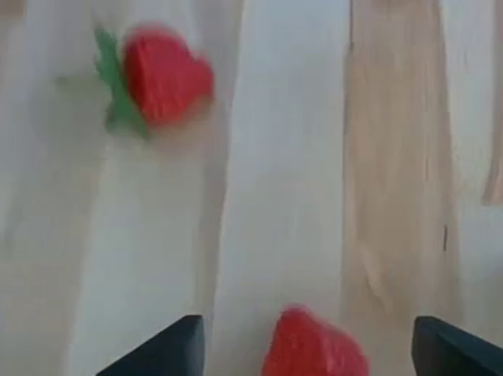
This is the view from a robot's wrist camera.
The red strawberry at (167, 74) appears at a camera distance of 7 inches.
The real width of the red strawberry at (167, 74) is roughly 1 inch.
